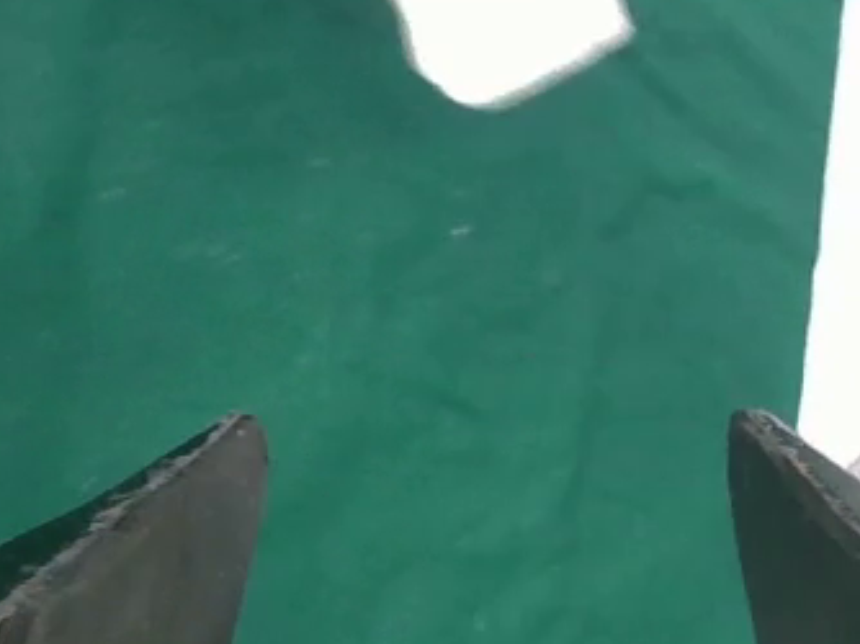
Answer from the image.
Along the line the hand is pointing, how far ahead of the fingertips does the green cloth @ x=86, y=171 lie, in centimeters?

Close to 10.4 centimeters.

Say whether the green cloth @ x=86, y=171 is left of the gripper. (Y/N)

Y

